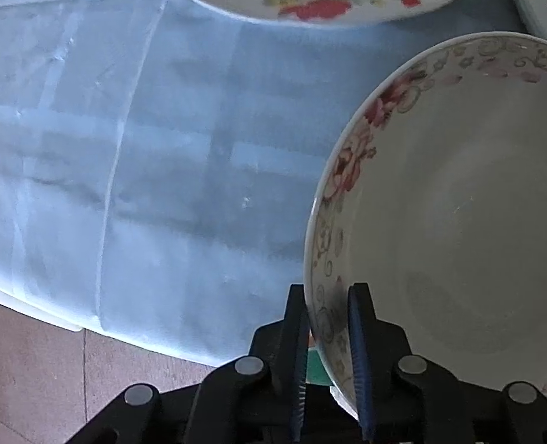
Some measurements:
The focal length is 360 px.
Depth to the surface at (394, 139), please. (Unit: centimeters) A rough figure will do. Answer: 12 cm
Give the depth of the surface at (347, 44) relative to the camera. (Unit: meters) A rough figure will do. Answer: 0.15 m
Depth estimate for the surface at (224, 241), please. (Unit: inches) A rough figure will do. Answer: 6 in
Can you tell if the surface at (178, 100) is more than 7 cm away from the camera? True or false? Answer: true
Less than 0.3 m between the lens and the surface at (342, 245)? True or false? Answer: true
